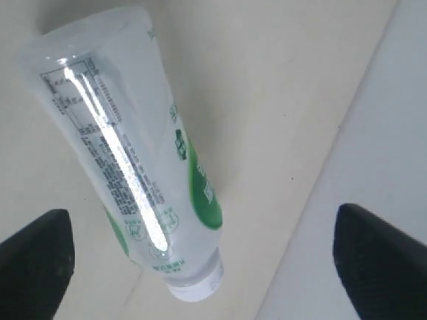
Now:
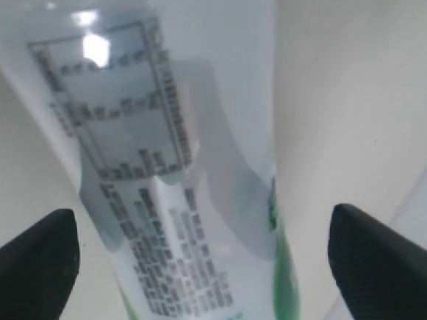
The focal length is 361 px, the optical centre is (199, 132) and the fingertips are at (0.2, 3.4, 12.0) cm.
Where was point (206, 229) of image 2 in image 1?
[139, 155]
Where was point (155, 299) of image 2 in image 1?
[122, 204]
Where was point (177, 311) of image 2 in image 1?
[135, 209]
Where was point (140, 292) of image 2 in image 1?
[114, 202]
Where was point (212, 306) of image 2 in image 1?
[153, 203]
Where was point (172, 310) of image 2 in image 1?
[132, 209]
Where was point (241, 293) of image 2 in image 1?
[168, 195]
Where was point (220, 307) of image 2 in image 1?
[157, 204]
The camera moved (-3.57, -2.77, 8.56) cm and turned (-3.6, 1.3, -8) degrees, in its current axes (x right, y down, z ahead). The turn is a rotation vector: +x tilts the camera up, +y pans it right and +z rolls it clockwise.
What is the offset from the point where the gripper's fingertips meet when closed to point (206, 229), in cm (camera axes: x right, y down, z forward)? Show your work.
Same point in image 1: (139, 155)
Lens distortion: small
Without the rotation = (139, 155) rotated by (3.6, -1.3, 8) degrees = (130, 123)
Shift in y = 123 - 229 = -106 px
Pixels from centre = 123 - 132 = -9 px
Depth = (focal length * move down - pixels from centre * move ahead) / shift = (361 * (-2.77) - (-9) * 8.56) / (-106) = (-999.97 - (-77.04)) / (-106) = -922.93 / (-106) = 8.7 cm
Right of the camera = (x - centre x) * depth / focal length = (206 - 199) * 8.7 / 361 = 0.2 cm
Down from the camera = (y - centre y) * depth / focal length = (229 - 132) * 8.7 / 361 = 2.3 cm
Offset = (right, down, depth) - fingertips = (0.2, 2.3, 8.7) - (0.2, 3.4, 12.0) = (0.0, -1.1, -3.3) cm
Would closing now pinch that exact spot? no
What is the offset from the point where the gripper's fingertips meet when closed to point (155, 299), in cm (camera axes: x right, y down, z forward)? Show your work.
Same point in image 1: (122, 204)
Lens distortion: small
Without the rotation = (122, 204) rotated by (3.6, -1.3, 8) degrees = (107, 169)
Shift in y = 169 - 299 = -130 px
Pixels from centre = 169 - 132 = 37 px
Depth = (focal length * move down - pixels from centre * move ahead) / shift = (361 * (-2.77) - 37 * 8.56) / (-130) = (-999.97 - 316.72) / (-130) = -1316.69 / (-130) = 10.1 cm
Right of the camera = (x - centre x) * depth / focal length = (155 - 199) * 10.1 / 361 = -1.2 cm
Down from the camera = (y - centre y) * depth / focal length = (299 - 132) * 10.1 / 361 = 4.7 cm
Offset = (right, down, depth) - fingertips = (-1.2, 4.7, 10.1) - (0.2, 3.4, 12.0) = (-1.4, 1.3, -1.9) cm
Would closing now pinch that exact spot? yes
